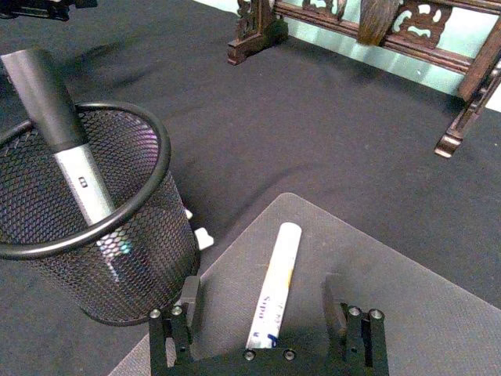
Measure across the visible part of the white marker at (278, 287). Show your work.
True span ≈ 1.5 cm
Endpoints: (263, 284), (288, 290)
Span in pixels = √((288 − 263)² + (290 − 284)²) = 26 px
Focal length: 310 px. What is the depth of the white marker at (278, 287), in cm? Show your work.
Distance = focal length × true span / span in pixels = 310 × 1.5 / 26 = 17.9 cm
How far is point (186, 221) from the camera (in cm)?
17.8
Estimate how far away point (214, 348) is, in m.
0.167
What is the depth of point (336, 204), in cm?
23.2
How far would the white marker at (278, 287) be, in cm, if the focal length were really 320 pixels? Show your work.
Distance = focal length × true span / span in pixels = 320 × 1.5 / 26 = 18.5 cm
